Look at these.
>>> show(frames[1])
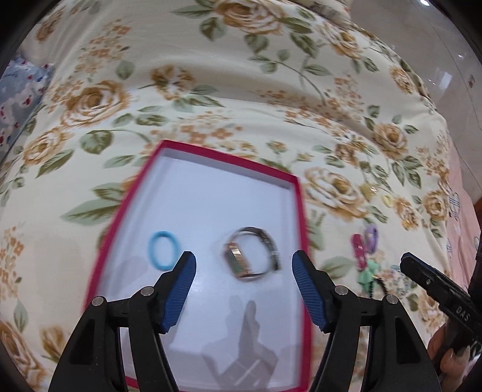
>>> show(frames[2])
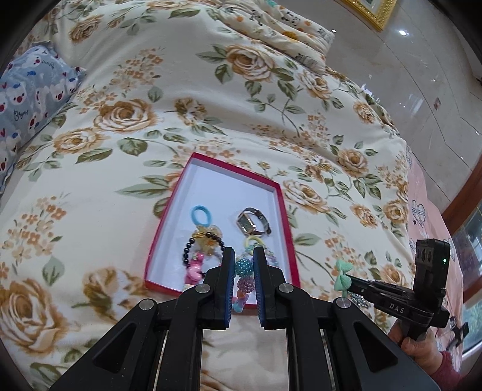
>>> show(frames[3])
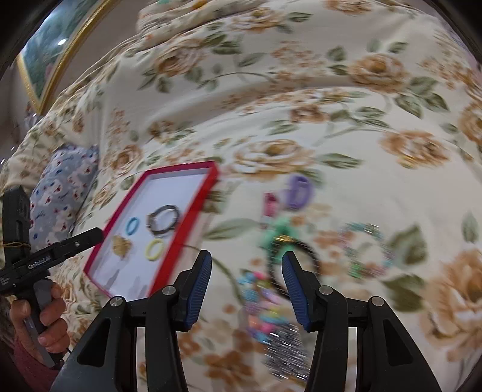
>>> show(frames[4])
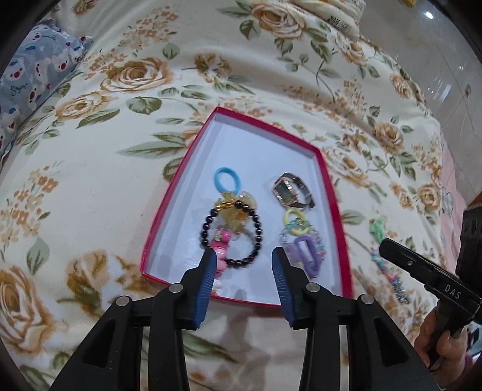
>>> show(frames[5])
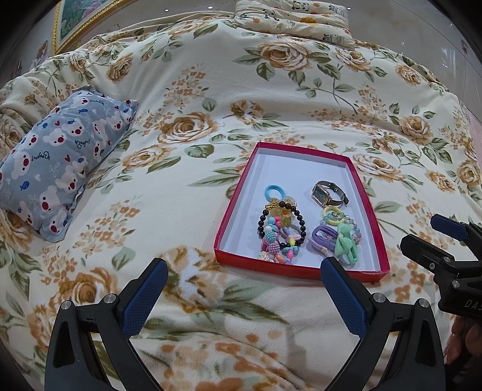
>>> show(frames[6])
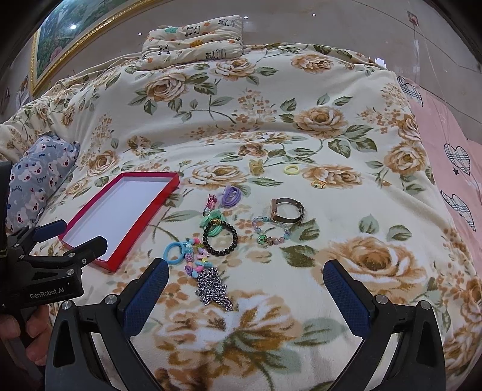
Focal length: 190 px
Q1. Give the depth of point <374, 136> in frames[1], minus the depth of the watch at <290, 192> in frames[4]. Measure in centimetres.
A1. 22

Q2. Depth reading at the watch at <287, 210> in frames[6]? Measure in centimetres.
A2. 32

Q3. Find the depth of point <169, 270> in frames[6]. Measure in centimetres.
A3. 24

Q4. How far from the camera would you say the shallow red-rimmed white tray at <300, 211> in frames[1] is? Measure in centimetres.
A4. 24

